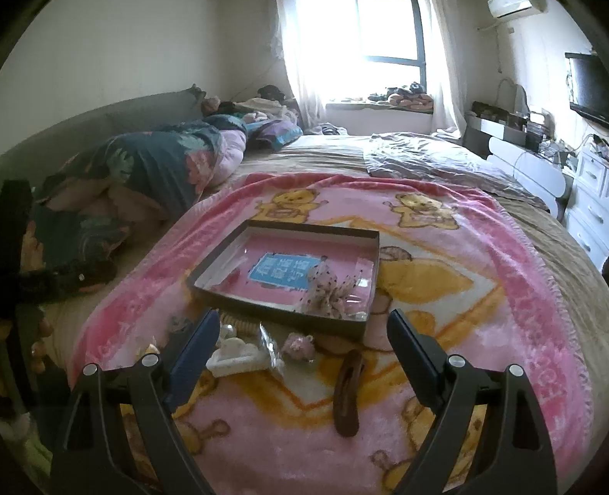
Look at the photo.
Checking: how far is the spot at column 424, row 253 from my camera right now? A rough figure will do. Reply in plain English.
The spot at column 424, row 253 is at a depth of 44cm.
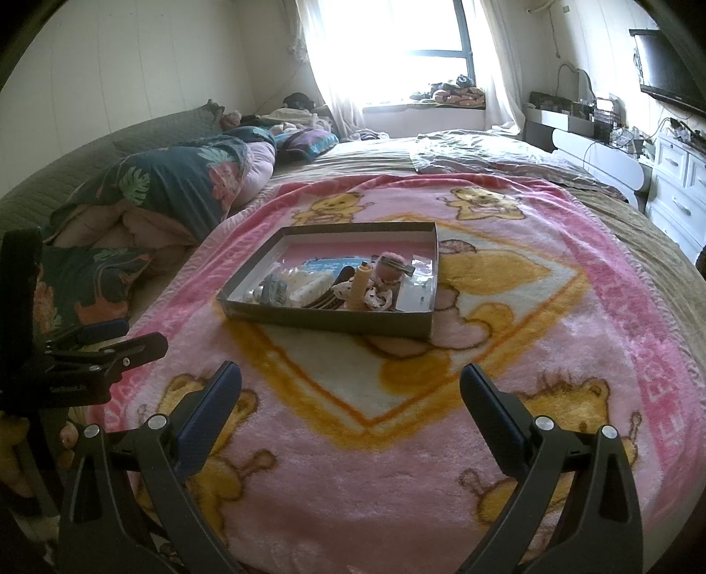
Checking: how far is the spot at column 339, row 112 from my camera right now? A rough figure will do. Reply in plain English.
The spot at column 339, row 112 is at a depth of 227cm.
